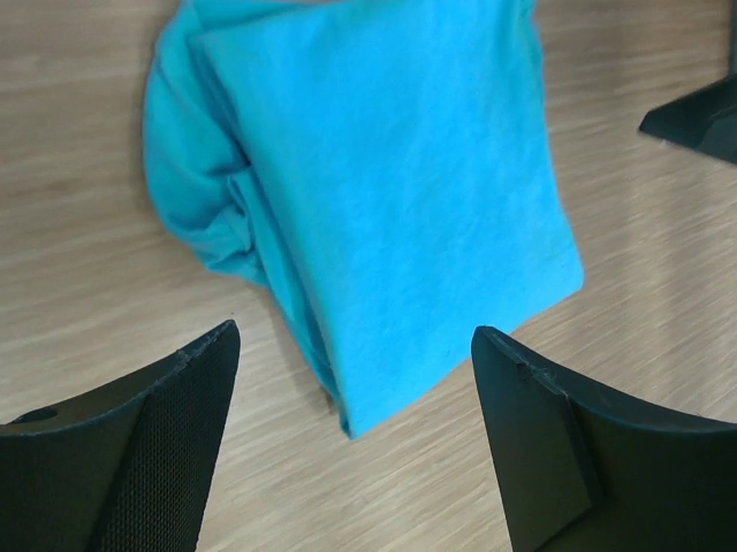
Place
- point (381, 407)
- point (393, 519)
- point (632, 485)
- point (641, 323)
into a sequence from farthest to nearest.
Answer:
point (641, 323) > point (393, 519) > point (381, 407) > point (632, 485)

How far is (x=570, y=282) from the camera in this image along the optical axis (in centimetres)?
29.4

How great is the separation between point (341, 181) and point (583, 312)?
24.7 cm

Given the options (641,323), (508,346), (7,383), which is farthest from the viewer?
(641,323)

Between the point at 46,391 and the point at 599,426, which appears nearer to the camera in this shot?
the point at 599,426

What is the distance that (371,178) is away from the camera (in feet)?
0.717

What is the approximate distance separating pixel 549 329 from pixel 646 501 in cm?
29.9

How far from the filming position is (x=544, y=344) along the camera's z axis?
34.4 centimetres

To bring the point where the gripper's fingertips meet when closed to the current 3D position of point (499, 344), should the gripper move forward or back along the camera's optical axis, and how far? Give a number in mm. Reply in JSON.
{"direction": "back", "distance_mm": 25}

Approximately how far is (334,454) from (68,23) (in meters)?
0.245

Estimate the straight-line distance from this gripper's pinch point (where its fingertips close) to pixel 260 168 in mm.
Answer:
88

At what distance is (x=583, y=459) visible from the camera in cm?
7.7

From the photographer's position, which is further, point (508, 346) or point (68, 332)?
point (68, 332)

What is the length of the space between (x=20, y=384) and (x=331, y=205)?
0.151m

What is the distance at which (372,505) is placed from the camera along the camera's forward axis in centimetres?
29.1

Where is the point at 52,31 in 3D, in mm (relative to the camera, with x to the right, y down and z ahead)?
(-120, -94, 170)

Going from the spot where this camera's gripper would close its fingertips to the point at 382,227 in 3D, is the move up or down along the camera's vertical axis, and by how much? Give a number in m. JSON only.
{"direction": "up", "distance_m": 0.044}

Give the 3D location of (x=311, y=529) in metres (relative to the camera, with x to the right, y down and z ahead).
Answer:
(-0.035, 0.152, 0.272)

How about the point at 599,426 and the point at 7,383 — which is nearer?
the point at 599,426

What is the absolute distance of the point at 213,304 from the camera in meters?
0.218

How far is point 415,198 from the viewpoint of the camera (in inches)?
9.08

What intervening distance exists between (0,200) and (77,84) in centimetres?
5.4

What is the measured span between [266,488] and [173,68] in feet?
0.705

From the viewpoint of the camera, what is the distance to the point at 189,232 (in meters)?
0.185

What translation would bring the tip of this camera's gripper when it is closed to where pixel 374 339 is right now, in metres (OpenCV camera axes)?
(0.006, 0.012, 0.077)

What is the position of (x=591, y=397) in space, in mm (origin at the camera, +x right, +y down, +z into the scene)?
(43, 23, 86)

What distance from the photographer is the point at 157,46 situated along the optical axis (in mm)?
179
